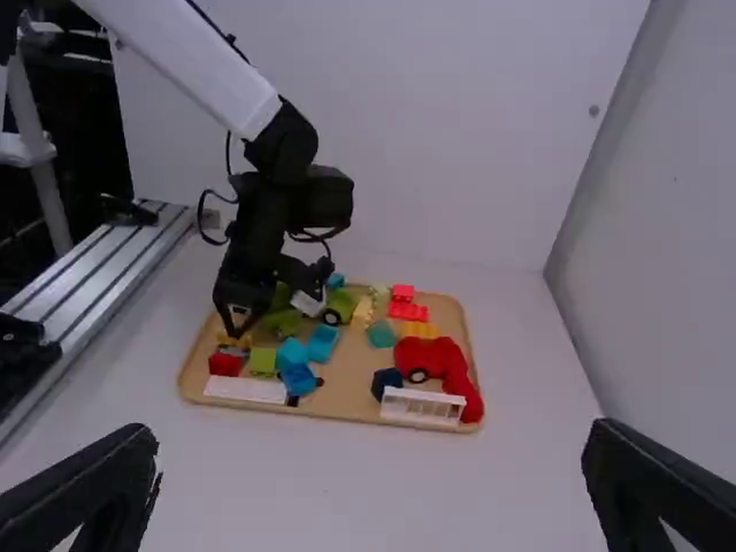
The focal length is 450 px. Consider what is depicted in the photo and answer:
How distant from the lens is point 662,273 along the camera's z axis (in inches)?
21.69

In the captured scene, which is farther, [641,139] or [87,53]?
[87,53]

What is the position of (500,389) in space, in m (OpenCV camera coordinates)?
(0.178, 0.146, 0.609)

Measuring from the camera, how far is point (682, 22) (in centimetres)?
58.2

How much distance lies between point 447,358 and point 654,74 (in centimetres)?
49.3

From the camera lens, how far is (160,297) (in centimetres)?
67.3

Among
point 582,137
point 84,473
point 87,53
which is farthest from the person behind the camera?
point 87,53

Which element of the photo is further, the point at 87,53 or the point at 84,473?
the point at 87,53

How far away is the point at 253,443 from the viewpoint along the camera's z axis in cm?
49.4

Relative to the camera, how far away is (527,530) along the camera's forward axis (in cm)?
45.4

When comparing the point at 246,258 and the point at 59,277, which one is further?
the point at 59,277

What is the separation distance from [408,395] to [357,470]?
102 millimetres

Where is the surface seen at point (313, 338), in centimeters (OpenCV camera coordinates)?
(-7.6, 7.7, 60.9)

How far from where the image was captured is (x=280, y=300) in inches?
24.81

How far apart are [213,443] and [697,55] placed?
2.396 ft

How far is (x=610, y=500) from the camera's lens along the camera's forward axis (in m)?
0.085

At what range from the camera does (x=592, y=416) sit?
590mm

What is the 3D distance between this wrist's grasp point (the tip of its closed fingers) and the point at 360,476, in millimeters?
421

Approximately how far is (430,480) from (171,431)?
11.34 inches

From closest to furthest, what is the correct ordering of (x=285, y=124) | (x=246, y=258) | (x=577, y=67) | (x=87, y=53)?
(x=285, y=124) → (x=246, y=258) → (x=577, y=67) → (x=87, y=53)

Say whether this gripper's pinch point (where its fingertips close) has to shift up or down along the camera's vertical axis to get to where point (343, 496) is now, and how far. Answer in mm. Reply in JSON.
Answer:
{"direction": "down", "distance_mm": 185}

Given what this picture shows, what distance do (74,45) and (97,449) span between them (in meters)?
1.951

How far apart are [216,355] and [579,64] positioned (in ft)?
2.160

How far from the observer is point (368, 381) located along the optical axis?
0.587 m

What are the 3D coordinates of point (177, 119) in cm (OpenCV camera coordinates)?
(-32.0, -27.1, 74.7)

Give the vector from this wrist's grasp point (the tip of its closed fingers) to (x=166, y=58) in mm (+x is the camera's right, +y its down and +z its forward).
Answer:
(-160, -209, 254)

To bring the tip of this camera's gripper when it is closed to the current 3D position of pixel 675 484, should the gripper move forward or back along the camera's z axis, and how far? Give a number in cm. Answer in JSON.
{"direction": "back", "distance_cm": 2.8}
